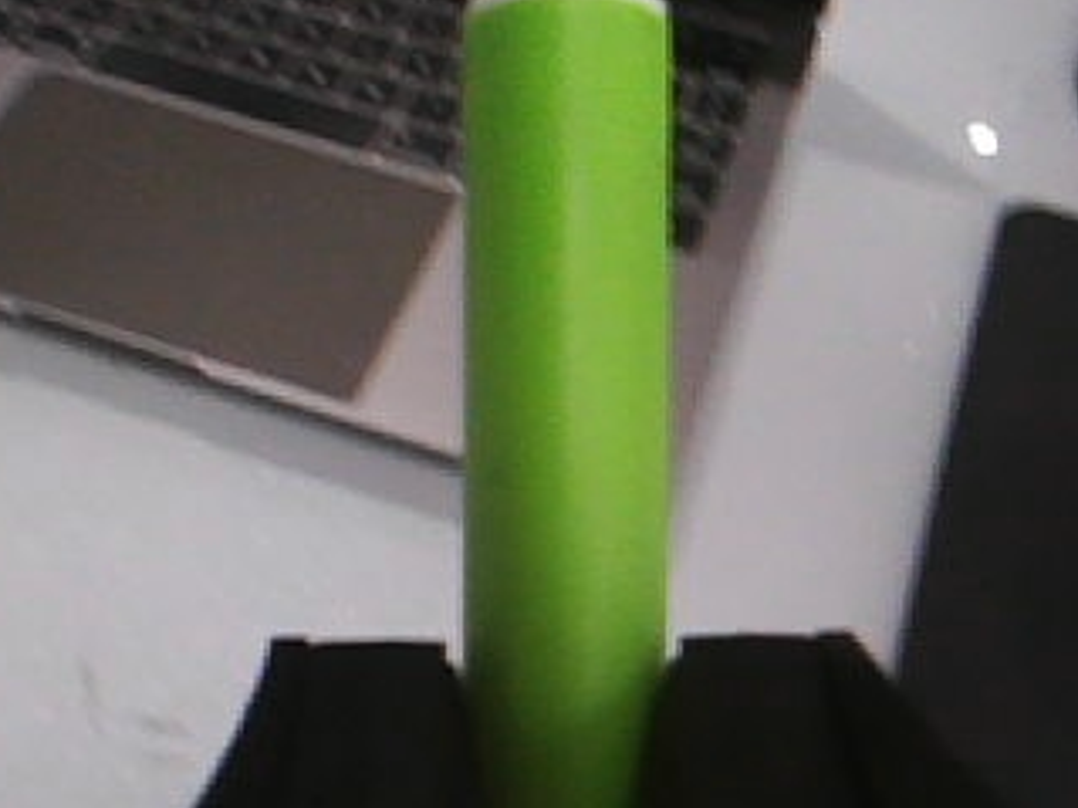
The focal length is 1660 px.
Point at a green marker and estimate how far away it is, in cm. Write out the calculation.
Position in the image: (566, 25)
Endpoints: (468, 547), (667, 547)
Size in the image = 667 - 468 = 199 px
Real size: about 1.4 cm
Distance = focal length * real size / size in the image = 1660 * 1.4 / 199 = 11.7 cm
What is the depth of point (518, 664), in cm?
11.1
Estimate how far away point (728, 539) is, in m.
0.425
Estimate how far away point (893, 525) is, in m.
0.432
